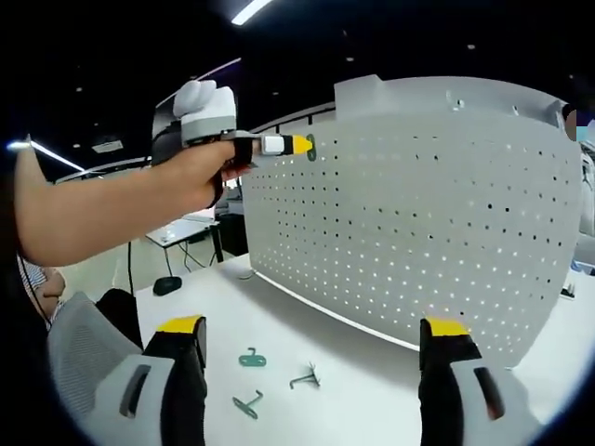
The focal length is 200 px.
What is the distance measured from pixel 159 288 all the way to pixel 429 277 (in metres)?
0.63

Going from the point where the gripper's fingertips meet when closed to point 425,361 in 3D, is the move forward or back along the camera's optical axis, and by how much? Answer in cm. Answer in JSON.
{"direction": "back", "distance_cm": 6.8}

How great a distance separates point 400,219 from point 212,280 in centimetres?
52.7

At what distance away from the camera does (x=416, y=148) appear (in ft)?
0.69

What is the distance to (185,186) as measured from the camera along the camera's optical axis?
17.1 centimetres

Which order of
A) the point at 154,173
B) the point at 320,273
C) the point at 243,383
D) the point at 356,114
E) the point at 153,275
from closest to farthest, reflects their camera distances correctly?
the point at 154,173
the point at 243,383
the point at 320,273
the point at 153,275
the point at 356,114

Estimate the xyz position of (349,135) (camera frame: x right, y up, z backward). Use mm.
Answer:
(60, 142, -273)

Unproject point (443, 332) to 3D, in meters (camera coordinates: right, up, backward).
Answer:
(0.068, -0.053, -0.072)

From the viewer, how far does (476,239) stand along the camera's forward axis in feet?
0.59

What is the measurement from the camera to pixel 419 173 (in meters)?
0.22

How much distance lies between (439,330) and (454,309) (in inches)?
8.14

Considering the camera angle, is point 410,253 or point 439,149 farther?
point 410,253

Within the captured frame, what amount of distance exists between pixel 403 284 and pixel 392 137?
212 millimetres

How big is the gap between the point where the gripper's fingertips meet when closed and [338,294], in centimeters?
24.6

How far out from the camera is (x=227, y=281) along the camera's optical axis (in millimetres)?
527

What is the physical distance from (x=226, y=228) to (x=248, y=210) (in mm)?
2455

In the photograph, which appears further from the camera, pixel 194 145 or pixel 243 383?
pixel 243 383

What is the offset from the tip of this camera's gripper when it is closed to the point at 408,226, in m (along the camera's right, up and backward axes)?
(0.123, 0.057, -0.116)

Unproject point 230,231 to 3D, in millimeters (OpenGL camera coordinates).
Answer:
(-1163, -60, -2716)

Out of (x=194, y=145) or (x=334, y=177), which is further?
(x=334, y=177)

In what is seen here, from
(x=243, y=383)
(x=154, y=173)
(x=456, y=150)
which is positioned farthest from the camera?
(x=243, y=383)

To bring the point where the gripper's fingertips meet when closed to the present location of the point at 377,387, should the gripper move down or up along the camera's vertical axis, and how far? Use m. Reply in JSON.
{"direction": "down", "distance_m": 0.177}

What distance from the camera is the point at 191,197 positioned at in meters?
0.18

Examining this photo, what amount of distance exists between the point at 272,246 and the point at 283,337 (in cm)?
22.3

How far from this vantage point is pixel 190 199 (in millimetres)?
181

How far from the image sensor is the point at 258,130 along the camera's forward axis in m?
4.67

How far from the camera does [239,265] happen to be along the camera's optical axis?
0.63 metres
